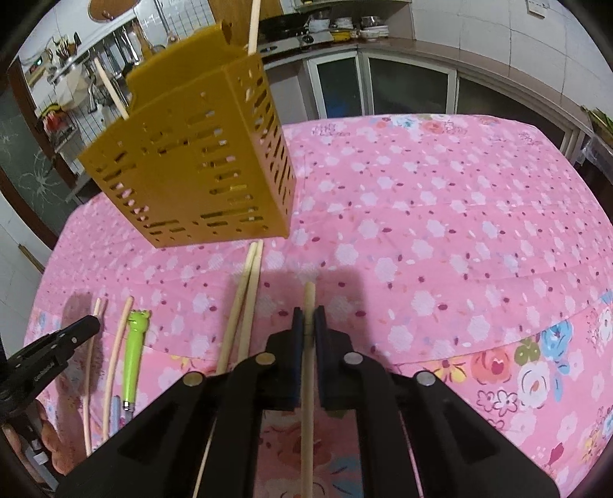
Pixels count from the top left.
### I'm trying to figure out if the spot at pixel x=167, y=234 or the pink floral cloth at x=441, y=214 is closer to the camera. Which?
The pink floral cloth at x=441, y=214

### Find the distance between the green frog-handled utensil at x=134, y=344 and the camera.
About 142 millimetres

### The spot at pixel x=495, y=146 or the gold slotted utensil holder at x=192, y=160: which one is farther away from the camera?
The spot at pixel x=495, y=146

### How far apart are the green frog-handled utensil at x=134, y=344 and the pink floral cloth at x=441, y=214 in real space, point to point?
About 268 millimetres

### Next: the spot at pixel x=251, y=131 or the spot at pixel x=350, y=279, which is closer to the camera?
The spot at pixel x=251, y=131

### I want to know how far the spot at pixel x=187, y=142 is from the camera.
About 116 millimetres

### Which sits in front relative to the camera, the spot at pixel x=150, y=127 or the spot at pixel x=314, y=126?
The spot at pixel x=150, y=127

